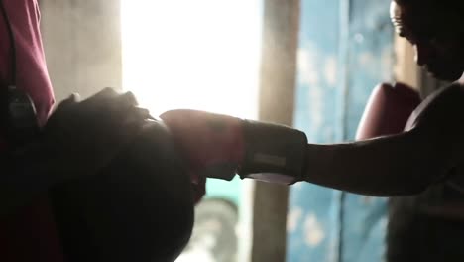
Q: which one is more distant the spot at (95, 43) or the boxing glove @ (236, 147)
A: the spot at (95, 43)
Q: At what distance from the camera does the spot at (20, 1) appear? Spell it out.
A: one hundred seventy-three centimetres
Q: Going by depth from the camera, is the spot at (444, 168) the nearer one relative to the spot at (60, 175)?
A: no
Q: What distance separates the spot at (20, 1) from the boxing glove @ (236, 147)? Spell it out.
A: forty-six centimetres
